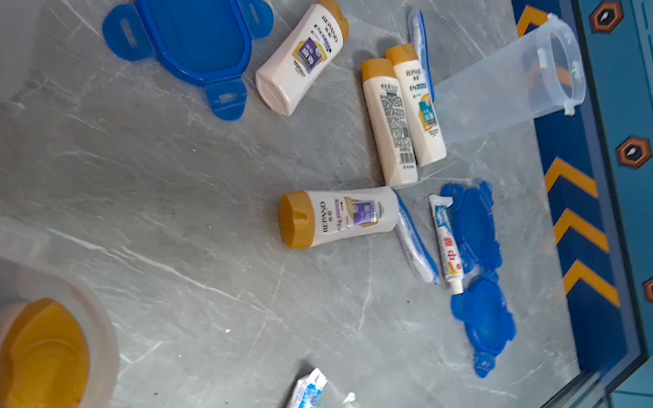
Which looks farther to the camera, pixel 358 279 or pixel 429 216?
pixel 429 216

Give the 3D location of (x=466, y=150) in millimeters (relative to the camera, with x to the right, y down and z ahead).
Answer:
(176, -61, 529)

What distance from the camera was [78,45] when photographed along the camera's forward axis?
0.881 ft

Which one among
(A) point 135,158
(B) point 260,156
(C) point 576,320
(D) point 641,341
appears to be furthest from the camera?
(C) point 576,320

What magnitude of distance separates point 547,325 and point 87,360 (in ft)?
2.037

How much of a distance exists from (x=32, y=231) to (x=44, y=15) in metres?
0.123

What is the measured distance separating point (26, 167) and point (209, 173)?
4.23 inches

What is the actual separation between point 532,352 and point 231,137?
0.482 metres

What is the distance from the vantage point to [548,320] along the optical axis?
1.938ft

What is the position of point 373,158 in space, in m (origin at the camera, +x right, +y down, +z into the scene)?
(0.046, -0.041, 0.419)

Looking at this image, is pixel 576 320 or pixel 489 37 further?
pixel 576 320

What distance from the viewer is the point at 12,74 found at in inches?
8.50

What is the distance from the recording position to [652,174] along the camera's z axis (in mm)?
610

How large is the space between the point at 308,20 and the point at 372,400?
31.4cm

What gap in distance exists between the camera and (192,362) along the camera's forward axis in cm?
26.8

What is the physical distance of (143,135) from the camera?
0.282 m

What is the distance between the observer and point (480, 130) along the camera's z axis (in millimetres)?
472

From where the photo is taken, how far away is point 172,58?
0.297 meters

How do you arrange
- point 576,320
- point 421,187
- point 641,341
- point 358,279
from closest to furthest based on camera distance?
point 358,279 → point 421,187 → point 641,341 → point 576,320

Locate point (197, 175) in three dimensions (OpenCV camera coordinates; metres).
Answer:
(-0.092, -0.018, 0.299)

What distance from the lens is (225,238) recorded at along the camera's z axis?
0.302 m

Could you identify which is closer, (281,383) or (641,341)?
(281,383)

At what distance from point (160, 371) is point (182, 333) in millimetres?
25
